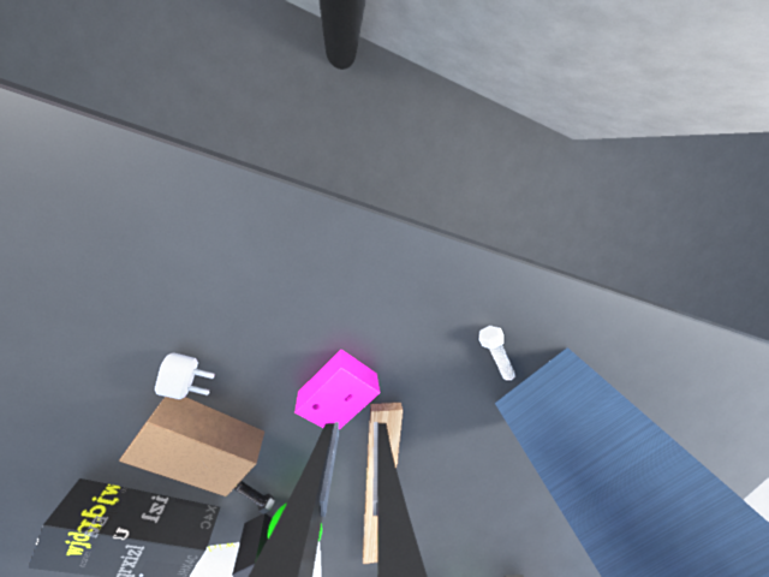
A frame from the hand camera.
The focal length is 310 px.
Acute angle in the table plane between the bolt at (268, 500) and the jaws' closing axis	56 degrees
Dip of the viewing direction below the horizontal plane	65 degrees
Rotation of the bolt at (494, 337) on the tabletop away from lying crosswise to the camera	61 degrees
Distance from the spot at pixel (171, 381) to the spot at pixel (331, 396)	130 mm
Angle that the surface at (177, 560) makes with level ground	0 degrees
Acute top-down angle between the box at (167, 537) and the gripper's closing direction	31 degrees
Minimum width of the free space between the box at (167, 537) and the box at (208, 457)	75 mm
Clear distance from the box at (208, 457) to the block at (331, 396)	60 mm
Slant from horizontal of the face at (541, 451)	90 degrees
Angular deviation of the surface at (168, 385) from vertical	90 degrees
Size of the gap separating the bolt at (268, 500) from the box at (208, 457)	24 mm
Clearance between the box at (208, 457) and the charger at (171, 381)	7 mm
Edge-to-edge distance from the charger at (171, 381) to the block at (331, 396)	74 mm
